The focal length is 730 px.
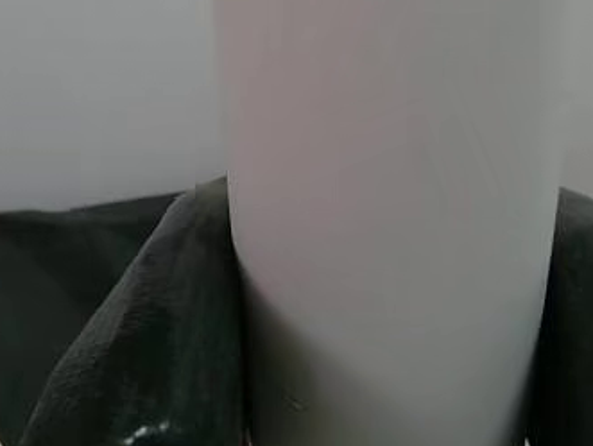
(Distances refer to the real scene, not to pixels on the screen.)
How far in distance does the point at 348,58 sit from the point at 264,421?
4.0 centimetres

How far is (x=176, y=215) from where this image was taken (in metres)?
0.078

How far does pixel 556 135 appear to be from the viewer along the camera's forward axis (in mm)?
64

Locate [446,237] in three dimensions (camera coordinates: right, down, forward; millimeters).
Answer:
(13, 1, 62)

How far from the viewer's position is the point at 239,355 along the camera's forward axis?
0.234 ft

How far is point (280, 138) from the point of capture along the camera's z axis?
0.209 ft

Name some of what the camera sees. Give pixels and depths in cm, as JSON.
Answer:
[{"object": "upright white leg", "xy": [391, 99], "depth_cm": 5.9}]

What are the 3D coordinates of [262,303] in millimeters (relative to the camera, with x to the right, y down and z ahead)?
(-3, 8, 72)

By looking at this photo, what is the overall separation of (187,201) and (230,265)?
0.011 meters

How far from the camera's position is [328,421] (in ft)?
0.237

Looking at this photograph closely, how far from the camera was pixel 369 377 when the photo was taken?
6.8 cm

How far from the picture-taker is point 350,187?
62 millimetres

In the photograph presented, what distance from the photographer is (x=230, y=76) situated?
6.6 cm

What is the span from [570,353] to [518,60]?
0.089ft

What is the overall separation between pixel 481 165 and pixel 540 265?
0.013 metres
